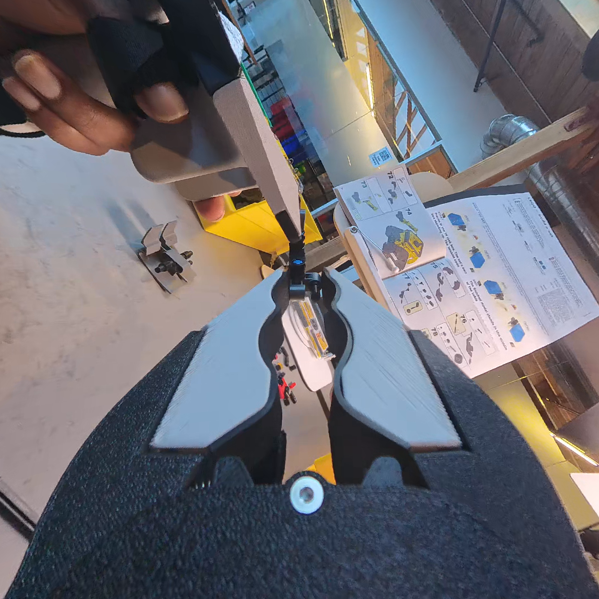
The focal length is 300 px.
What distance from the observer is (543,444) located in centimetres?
357.3

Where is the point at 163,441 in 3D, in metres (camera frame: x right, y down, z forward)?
(-0.028, 0.030, 0.065)

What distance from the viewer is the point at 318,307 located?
955 millimetres

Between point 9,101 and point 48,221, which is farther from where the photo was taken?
point 48,221

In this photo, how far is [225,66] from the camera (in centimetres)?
11.2

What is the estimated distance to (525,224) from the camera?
1.869ft

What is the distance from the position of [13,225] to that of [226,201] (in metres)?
0.204

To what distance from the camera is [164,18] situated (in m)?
0.117

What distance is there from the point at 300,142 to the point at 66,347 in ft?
17.071

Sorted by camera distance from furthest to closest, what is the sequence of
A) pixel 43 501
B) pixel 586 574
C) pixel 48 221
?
pixel 48 221 > pixel 43 501 > pixel 586 574

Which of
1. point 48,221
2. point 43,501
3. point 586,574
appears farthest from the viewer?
point 48,221

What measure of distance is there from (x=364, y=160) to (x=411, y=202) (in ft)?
13.658

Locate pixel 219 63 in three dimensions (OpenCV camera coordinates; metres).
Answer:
(-0.029, -0.086, 0.112)

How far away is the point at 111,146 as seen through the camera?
0.155 m

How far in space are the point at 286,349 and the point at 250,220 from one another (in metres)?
0.193

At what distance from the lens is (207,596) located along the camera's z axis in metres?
0.041

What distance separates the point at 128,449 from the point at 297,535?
39 mm

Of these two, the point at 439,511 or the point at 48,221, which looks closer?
the point at 439,511

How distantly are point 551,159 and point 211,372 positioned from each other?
3.782 m

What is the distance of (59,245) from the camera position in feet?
0.622

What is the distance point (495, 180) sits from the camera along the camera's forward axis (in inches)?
96.98

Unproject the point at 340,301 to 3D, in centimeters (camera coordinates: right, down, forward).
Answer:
(1.5, 0.1, 10.9)
